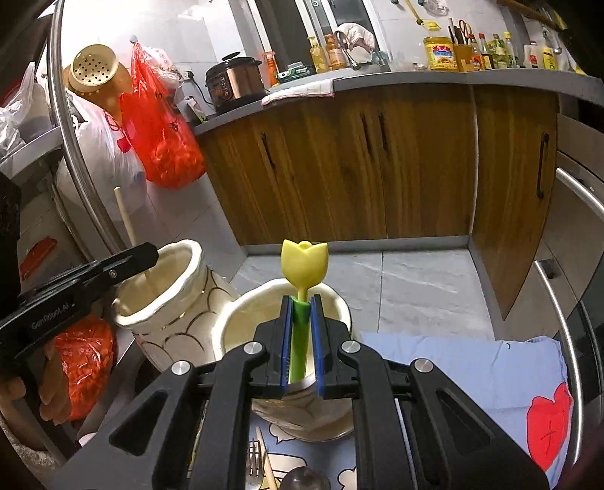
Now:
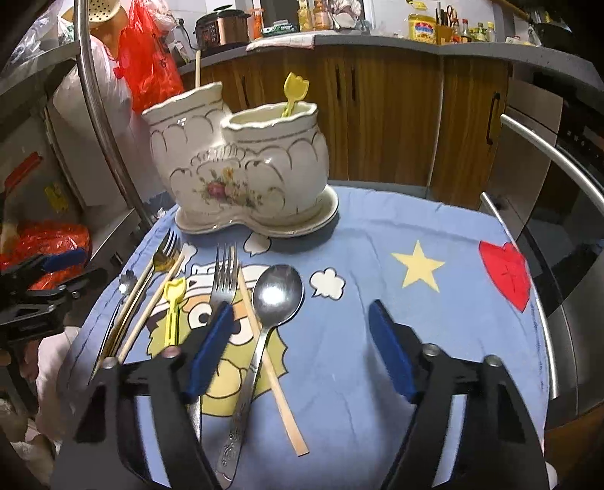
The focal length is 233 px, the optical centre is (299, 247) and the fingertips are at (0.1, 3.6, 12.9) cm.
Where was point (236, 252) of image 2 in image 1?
[262, 435]
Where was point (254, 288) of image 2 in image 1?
[281, 482]
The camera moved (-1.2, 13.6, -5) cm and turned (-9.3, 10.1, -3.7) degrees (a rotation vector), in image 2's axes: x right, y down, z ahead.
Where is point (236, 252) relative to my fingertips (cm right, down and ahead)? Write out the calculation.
Same point in image 1: (262, 435)
Lens distortion: too large to triangulate
Depth by eye ≈ 22.4 cm
Right of the camera = (x - centre x) × depth / focal length = (236 - 299) × 22.4 / 233 = -6.1 cm
Down from the camera = (y - centre y) × depth / focal length = (252 - 247) × 22.4 / 233 = 0.5 cm
From the fingertips = (right, down, depth) - fingertips = (-6.1, 0.5, 22.4) - (0.1, 3.6, 12.9) = (-6.2, -3.1, 9.5) cm
Between the fingers? no
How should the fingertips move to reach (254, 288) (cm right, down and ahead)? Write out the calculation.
Same point in image 1: (281, 482)
Lens distortion: too large to triangulate
Depth by eye ≈ 18.4 cm
Right of the camera ≈ -3.6 cm
Down from the camera ≈ 3.4 cm
From the fingertips = (right, down, depth) - fingertips = (-3.6, 3.4, 18.4) - (0.1, 3.6, 12.9) = (-3.7, -0.2, 5.5) cm
Between the fingers? no
